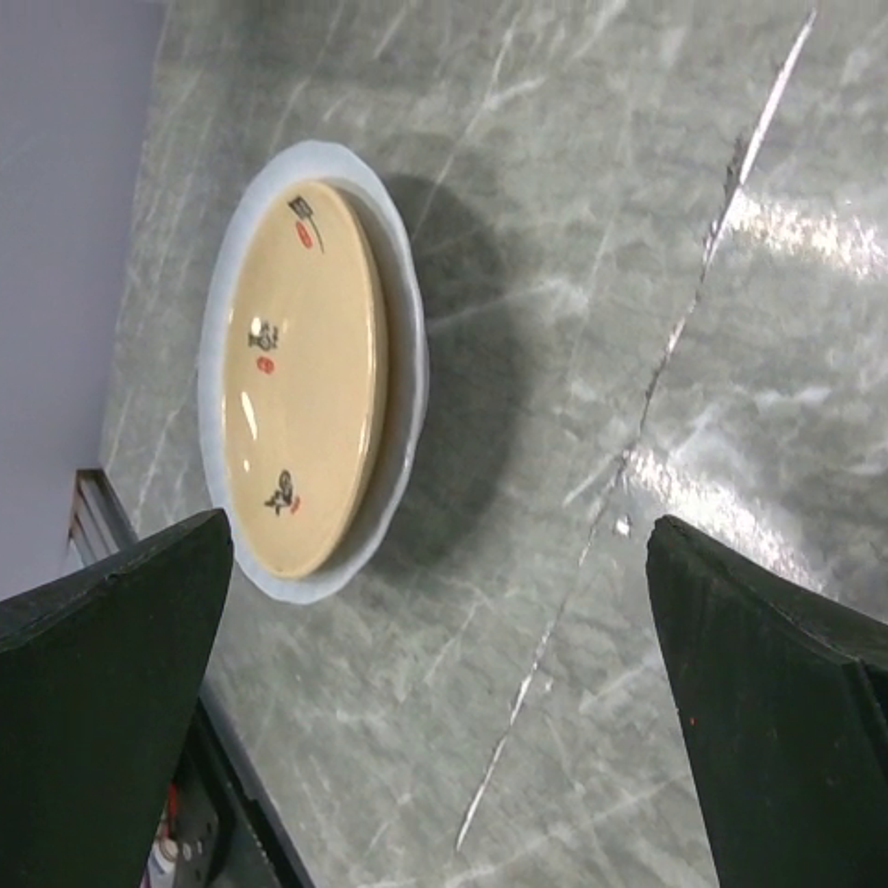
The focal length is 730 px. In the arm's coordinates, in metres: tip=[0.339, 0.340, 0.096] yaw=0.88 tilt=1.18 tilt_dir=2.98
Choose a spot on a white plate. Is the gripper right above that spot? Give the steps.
White plate: pixel (324, 161)
Where the gripper would land: (672, 516)
Gap right in the image: about -0.118 m
Gap up in the image: about 0.127 m
Image right, in the arm's axes = (cos(yaw), sin(yaw)) = (cos(0.88), sin(0.88)) = (0.637, 0.771)
Image up, in the arm's axes = (-sin(yaw), cos(yaw)) = (-0.771, 0.637)
Move = gap right * image right + gap up * image up = -0.118 * (0.637, 0.771) + 0.127 * (-0.771, 0.637) = (-0.173, -0.010) m
Goal = tip + move = (0.339, 0.340) + (-0.173, -0.010) = (0.166, 0.330) m
Length of the move = sqrt((-0.173)^2 + (-0.010)^2) = 0.173 m
Lined up (within 0.02 m)? 0.173 >= 0.02, so no
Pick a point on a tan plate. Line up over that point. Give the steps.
Tan plate: pixel (308, 337)
Where the gripper would land: (672, 516)
Gap right in the image: about -0.157 m
Gap up in the image: about 0.069 m
Image right, in the arm's axes = (cos(yaw), sin(yaw)) = (cos(0.88), sin(0.88)) = (0.637, 0.771)
Image up, in the arm's axes = (-sin(yaw), cos(yaw)) = (-0.771, 0.637)
Move = gap right * image right + gap up * image up = -0.157 * (0.637, 0.771) + 0.069 * (-0.771, 0.637) = (-0.153, -0.077) m
Goal = tip + move = (0.339, 0.340) + (-0.153, -0.077) = (0.186, 0.263) m
Length of the move = sqrt((-0.153)^2 + (-0.077)^2) = 0.171 m
Lined up before the move (within 0.02 m)? 0.171 >= 0.02, so no
